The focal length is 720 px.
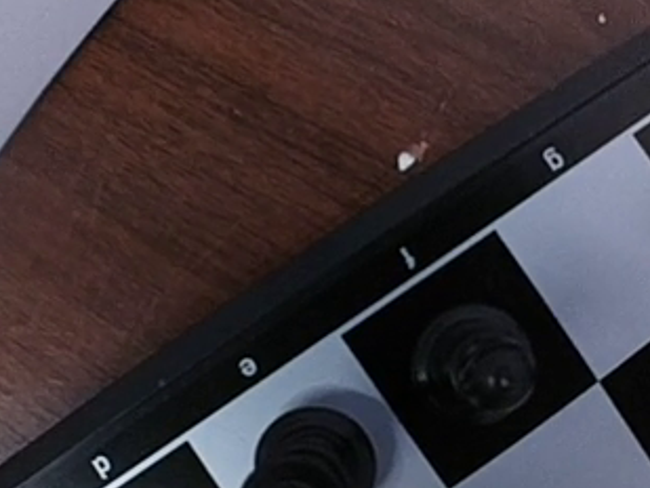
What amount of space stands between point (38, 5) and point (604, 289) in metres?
0.117

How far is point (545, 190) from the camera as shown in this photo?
0.389 feet

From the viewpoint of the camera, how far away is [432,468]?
113 mm

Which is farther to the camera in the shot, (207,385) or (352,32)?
(352,32)

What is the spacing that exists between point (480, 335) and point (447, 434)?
19 mm

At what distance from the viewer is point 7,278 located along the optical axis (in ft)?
0.458

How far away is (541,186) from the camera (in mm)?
119

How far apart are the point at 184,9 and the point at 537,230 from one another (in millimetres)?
86

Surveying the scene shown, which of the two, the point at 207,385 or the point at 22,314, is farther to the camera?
the point at 22,314

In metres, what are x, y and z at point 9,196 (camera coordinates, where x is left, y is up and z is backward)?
(0.067, 0.010, -0.142)

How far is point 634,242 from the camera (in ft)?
0.382

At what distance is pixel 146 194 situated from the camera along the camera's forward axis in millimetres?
140

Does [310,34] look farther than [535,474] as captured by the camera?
Yes

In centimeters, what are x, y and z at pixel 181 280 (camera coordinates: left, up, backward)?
(2.8, -0.7, -13.7)

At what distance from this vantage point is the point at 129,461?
0.382 feet

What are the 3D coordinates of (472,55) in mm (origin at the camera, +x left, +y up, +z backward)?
(-29, 39, -140)

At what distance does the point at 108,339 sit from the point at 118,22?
0.067 meters

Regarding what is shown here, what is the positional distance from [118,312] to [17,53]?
5.5 centimetres

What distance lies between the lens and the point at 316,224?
0.137 meters

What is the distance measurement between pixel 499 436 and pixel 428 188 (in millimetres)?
44

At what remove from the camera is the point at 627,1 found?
14.0 centimetres
